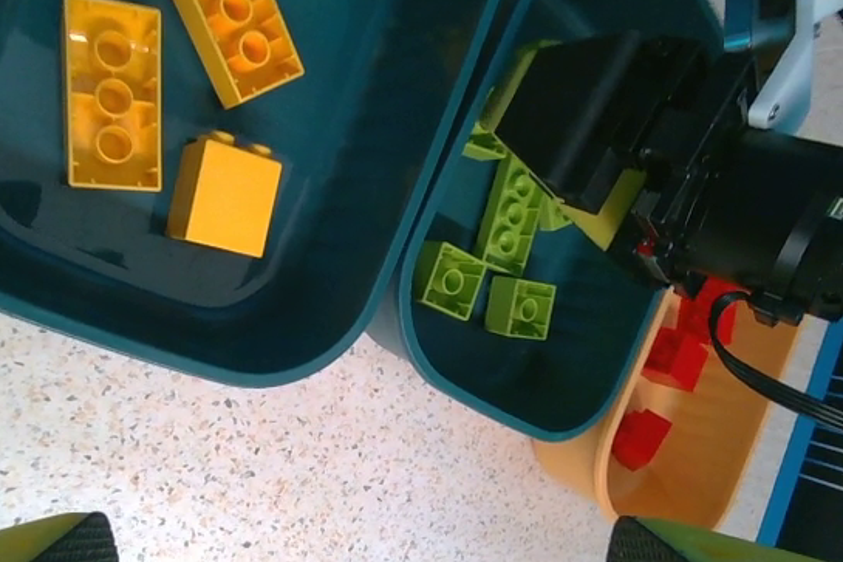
**Question:** Relative to my gripper, is the pale orange tray at (693, 483) on the left or the right?
**Answer:** right

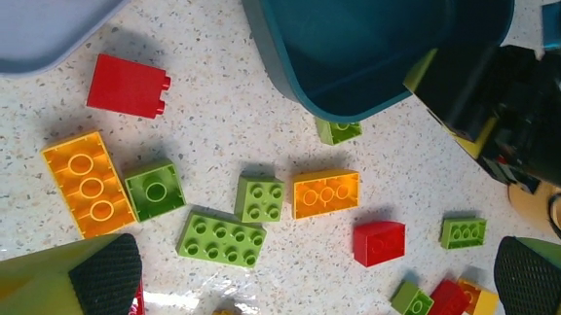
**Question:** Relative to my gripper, is the lavender dish at (57, 29) on the left or the right?
**Answer:** left

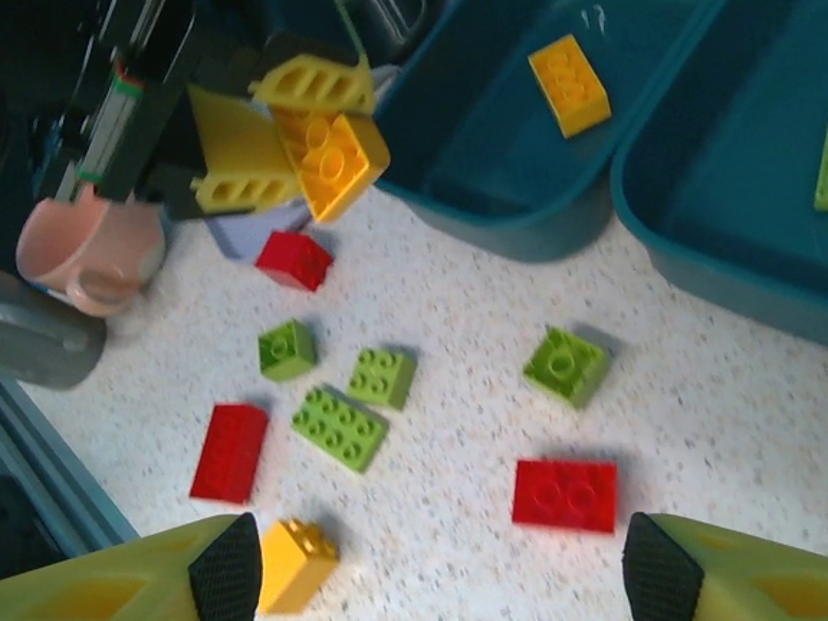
**Question:** Relative to my gripper, is the green lego at (565, 365) on the left or the right?
**Answer:** right

